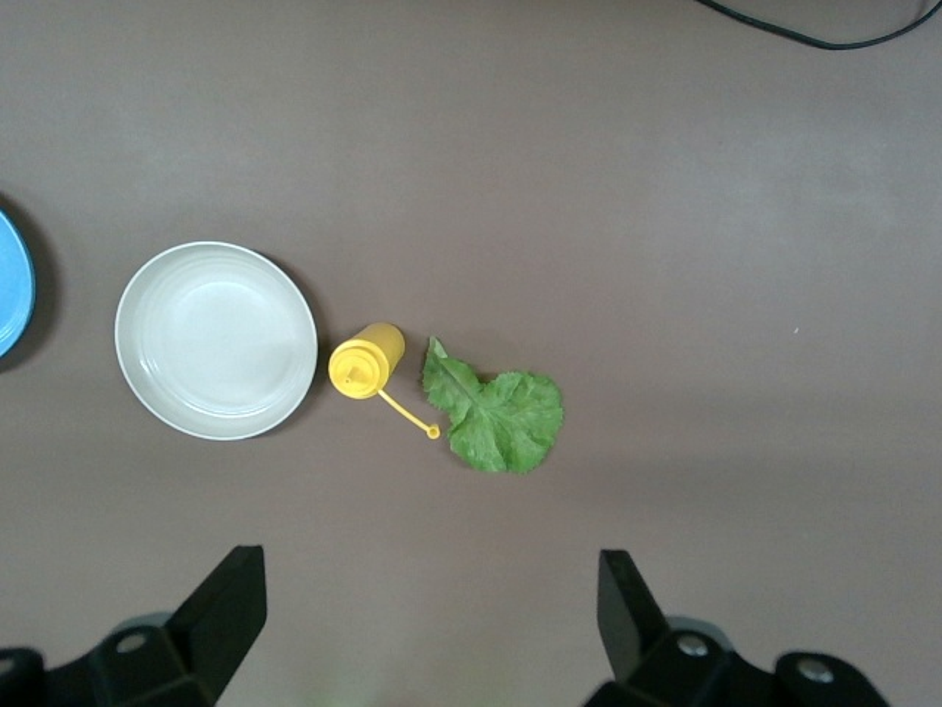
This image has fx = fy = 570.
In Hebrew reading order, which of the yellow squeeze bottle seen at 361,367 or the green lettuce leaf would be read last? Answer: the yellow squeeze bottle
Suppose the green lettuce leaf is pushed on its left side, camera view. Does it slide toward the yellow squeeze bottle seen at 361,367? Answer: no
